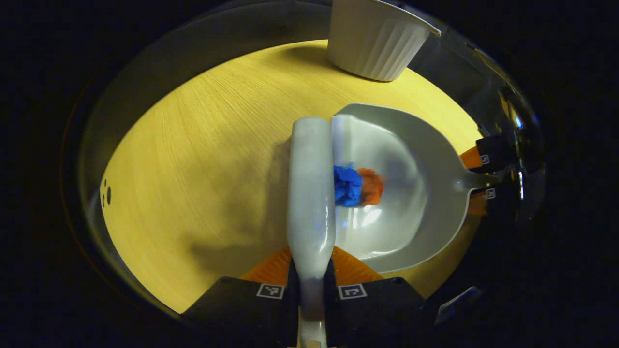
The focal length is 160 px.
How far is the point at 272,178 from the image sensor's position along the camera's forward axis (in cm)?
17.0

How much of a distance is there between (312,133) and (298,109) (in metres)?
0.10

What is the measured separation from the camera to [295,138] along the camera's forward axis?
13.6 centimetres

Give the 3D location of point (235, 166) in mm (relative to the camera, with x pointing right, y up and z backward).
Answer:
(-90, 15, -173)

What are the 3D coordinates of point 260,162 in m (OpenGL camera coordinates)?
(-0.058, 0.020, -0.175)

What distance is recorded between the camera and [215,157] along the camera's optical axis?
175 mm

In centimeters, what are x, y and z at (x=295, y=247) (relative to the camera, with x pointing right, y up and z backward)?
(-1.0, -5.9, -10.2)

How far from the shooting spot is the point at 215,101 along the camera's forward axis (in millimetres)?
204

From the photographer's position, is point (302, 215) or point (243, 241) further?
point (243, 241)

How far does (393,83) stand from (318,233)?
331mm

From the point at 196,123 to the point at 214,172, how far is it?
0.378 feet

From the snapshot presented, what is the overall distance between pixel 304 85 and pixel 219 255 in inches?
12.22

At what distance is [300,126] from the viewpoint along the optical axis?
138 millimetres

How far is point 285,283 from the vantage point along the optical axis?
7.8cm

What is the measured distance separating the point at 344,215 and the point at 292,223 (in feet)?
0.26

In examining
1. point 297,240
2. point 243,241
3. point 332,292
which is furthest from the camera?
point 243,241

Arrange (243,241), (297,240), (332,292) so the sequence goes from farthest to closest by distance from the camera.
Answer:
(243,241) → (297,240) → (332,292)

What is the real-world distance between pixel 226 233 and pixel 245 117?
6.97 inches

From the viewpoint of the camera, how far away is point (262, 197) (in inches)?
6.48

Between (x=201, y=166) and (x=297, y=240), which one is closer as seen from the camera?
(x=297, y=240)

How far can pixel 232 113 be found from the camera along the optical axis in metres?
0.20

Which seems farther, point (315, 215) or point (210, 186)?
point (210, 186)

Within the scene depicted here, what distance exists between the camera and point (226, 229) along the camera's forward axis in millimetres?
153
